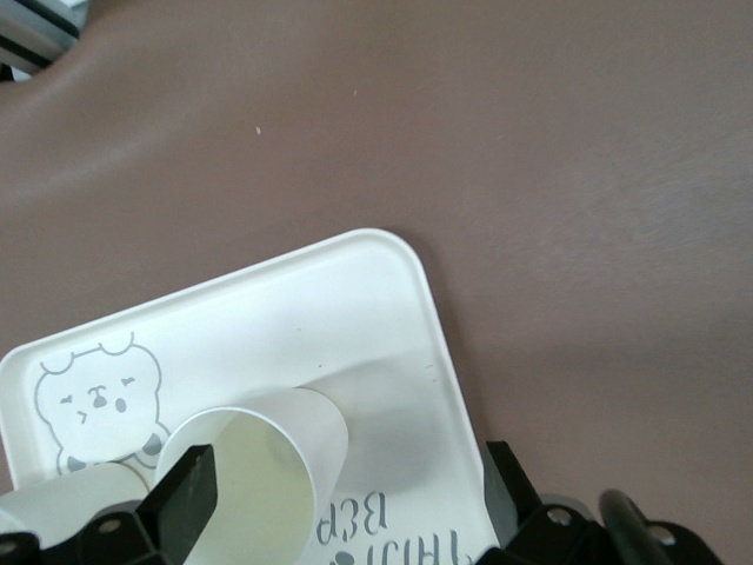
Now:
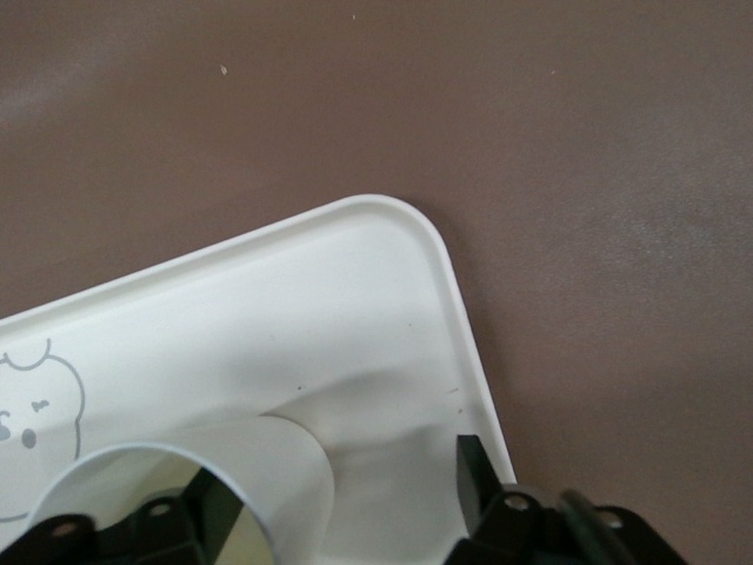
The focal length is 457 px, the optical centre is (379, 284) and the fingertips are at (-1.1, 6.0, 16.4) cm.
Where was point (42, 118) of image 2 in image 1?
[124, 168]
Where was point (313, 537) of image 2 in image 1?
[334, 474]
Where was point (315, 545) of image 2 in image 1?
[335, 475]
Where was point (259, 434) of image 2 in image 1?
[295, 401]
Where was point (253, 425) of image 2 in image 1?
[290, 394]
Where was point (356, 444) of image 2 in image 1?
[362, 404]
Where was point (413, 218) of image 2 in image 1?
[400, 246]
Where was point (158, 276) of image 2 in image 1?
[213, 286]
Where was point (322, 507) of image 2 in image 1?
[341, 453]
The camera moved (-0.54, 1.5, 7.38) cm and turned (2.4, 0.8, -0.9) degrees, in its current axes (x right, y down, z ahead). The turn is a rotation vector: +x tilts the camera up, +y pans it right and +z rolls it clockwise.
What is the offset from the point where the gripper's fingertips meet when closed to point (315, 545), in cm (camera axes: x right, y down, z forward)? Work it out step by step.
Match in image 1: (335, 475)
Lens distortion: small
Corrected for the turn = (335, 475) rotated by (-2.4, -0.8, 0.9) degrees = (324, 497)
Shift in y = 497 - 545 = -48 px
Pixels from centre = 497 - 284 = 213 px
Depth = (focal length × move down - pixels from centre × move ahead) / shift = (457 × 1.5 - 213 × 7.38) / (-48) = (685.5 - 1571.94) / (-48) = -886.44 / (-48) = 18.5 cm
Right of the camera = (x - centre x) × depth / focal length = (315 - 379) × 18.5 / 457 = -2.6 cm
Down from the camera = (y - centre y) × depth / focal length = (545 - 284) × 18.5 / 457 = 10.6 cm
From the fingertips = (right, down, depth) - fingertips = (-2.6, 10.6, 18.5) - (-1.1, 6.0, 16.4) = (-1.5, 4.6, 2.1) cm
Is that point where the fingertips would close? no
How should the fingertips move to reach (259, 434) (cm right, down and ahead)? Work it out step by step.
Match in image 1: (295, 401)
Lens distortion: small, but there's too little parallax to triangulate reliably
Depth ≈ 16.8 cm
Right of the camera = (x - centre x) × depth / focal length = (259 - 379) × 16.8 / 457 = -4.4 cm
Down from the camera = (y - centre y) × depth / focal length = (434 - 284) × 16.8 / 457 = 5.5 cm
From the fingertips = (right, down, depth) - fingertips = (-4.4, 5.5, 16.8) - (-1.1, 6.0, 16.4) = (-3.3, -0.5, 0.4) cm
Is that point where the fingertips would close? maybe
